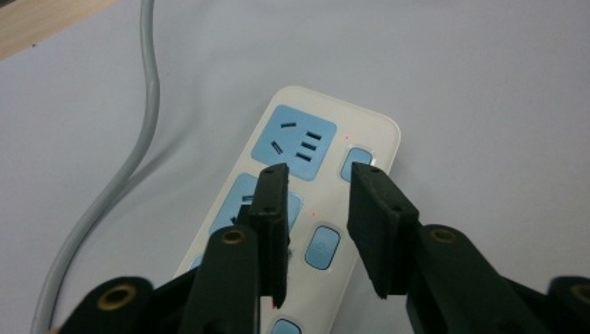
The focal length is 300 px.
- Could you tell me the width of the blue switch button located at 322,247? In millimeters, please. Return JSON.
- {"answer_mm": 11}
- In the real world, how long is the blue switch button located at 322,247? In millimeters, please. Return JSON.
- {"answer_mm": 17}
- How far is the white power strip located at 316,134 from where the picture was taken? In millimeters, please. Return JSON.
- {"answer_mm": 152}
